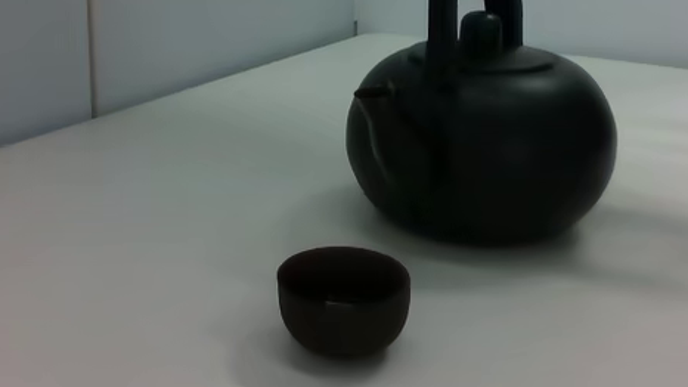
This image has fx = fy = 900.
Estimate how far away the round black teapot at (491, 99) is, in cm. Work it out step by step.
Physical span: about 11.4 cm
Endpoints: (401, 49), (612, 165)
Apparent span = sqrt((612 - 401)^2 + (165 - 49)^2) = 241 px
Depth = focal length * physical span / apparent span = 900 * 11.4 / 241 = 42.6 cm
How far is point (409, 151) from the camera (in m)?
0.41
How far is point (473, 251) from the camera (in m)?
0.43
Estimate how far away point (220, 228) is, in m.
0.46
